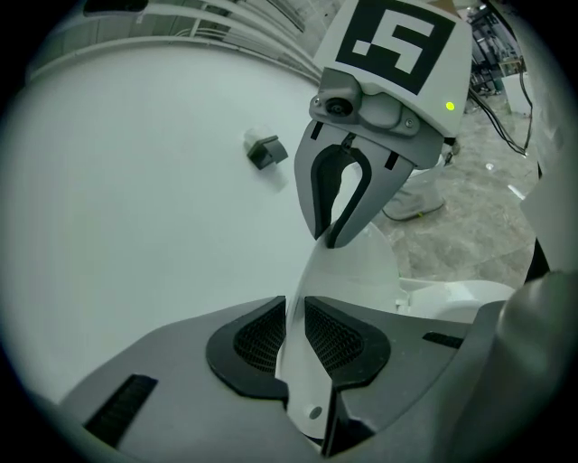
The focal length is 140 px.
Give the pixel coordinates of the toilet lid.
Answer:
(353, 272)

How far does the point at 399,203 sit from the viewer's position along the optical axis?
1.051 m

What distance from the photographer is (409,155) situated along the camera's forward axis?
0.065 meters

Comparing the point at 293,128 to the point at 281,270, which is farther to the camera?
the point at 293,128

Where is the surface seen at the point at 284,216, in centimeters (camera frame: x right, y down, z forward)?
(-3.7, -6.8, 67.7)

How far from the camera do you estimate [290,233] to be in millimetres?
669

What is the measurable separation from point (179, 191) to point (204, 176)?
112mm

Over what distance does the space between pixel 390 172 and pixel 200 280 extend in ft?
1.586

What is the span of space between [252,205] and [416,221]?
1.305 metres

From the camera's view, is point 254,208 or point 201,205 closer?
point 201,205

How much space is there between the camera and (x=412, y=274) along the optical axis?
27.60 inches

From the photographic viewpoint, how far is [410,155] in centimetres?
6.4

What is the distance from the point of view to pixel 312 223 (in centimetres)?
13.0

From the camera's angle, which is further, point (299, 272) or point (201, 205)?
point (299, 272)

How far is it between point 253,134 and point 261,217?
16.35 inches

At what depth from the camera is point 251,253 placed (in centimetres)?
50.2

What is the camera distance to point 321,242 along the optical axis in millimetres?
130

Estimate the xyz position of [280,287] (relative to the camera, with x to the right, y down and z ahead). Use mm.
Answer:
(-50, 239, 547)
